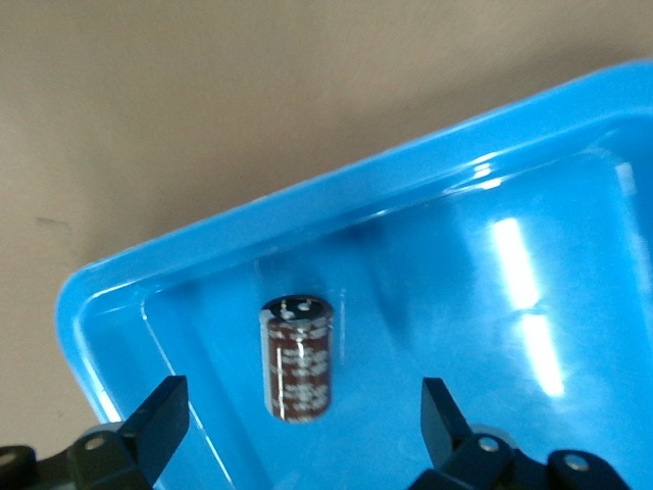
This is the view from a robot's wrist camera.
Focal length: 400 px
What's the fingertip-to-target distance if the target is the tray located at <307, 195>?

About 86 mm.

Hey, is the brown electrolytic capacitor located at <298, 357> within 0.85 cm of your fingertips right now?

No.

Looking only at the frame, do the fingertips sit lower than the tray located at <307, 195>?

Yes.

